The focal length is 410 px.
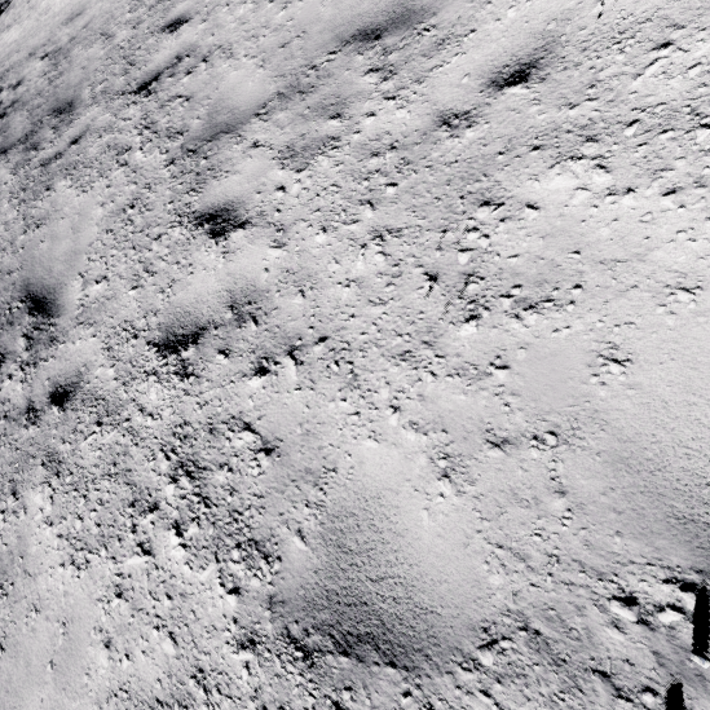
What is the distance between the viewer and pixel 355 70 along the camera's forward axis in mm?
3241

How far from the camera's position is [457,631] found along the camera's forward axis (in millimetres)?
1730

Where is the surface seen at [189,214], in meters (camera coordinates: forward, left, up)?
(3.55, 1.47, 1.25)

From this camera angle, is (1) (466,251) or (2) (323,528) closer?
(2) (323,528)

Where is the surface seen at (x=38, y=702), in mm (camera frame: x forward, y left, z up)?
(2465, 1936, -2118)

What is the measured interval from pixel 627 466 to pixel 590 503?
0.67 feet

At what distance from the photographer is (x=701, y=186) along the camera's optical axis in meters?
1.82

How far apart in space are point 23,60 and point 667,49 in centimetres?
1277

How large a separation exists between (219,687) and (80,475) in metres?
1.83

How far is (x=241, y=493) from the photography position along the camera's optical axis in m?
2.37

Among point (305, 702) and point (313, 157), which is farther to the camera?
point (313, 157)

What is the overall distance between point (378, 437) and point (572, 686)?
116 cm

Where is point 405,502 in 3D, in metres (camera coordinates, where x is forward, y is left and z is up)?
(1.98, -0.23, -0.69)

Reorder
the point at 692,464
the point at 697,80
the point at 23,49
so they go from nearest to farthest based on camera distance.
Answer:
1. the point at 692,464
2. the point at 697,80
3. the point at 23,49

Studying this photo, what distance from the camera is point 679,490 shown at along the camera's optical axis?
1593 millimetres

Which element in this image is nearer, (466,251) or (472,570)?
(472,570)

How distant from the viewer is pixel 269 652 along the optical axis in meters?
2.01

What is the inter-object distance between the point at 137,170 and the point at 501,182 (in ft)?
12.7

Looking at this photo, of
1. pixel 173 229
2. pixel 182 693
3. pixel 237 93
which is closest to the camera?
pixel 182 693

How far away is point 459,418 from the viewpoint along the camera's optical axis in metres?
2.01

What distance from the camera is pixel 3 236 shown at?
5.33 meters

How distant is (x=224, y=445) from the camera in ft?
8.33

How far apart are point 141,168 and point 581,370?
456cm
